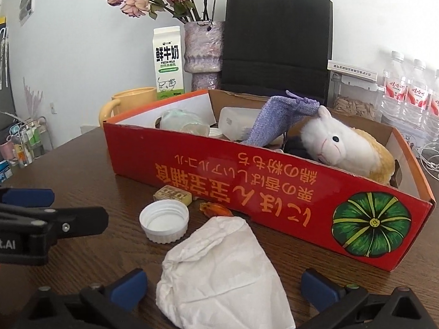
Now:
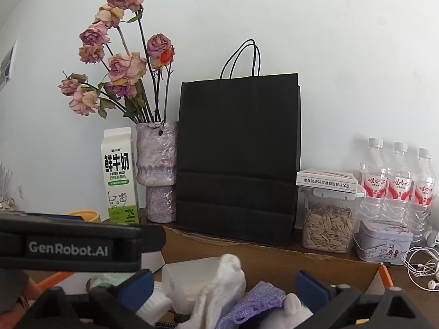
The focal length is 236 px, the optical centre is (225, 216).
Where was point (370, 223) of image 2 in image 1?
[390, 116]
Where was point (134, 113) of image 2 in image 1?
[183, 14]
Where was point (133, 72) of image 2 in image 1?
out of view
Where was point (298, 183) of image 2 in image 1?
[329, 68]
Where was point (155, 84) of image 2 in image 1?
out of view
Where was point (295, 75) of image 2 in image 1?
out of view
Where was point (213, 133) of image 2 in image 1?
[256, 30]
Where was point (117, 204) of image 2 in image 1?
[166, 88]
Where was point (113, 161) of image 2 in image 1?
[164, 52]
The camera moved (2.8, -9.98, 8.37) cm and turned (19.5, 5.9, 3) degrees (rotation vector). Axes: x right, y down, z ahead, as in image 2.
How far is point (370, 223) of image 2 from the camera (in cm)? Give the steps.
Match in image 1: (390, 116)
Lens distortion: too large to triangulate
Depth by eye ≈ 39.5 cm
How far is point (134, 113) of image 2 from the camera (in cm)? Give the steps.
Match in image 1: (183, 14)
Lens distortion: too large to triangulate
Depth by eye ≈ 48.7 cm
